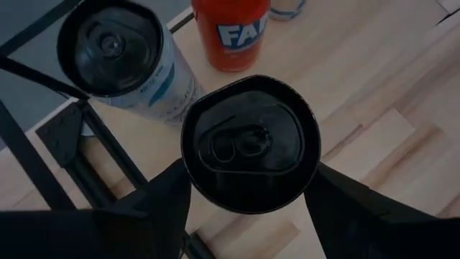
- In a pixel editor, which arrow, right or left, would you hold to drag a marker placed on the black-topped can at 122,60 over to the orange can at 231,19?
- right
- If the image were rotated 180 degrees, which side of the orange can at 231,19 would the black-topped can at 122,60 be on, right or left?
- right
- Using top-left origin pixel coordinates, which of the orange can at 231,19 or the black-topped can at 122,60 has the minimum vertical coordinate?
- the orange can
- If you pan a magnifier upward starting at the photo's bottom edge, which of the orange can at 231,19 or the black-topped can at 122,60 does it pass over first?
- the black-topped can
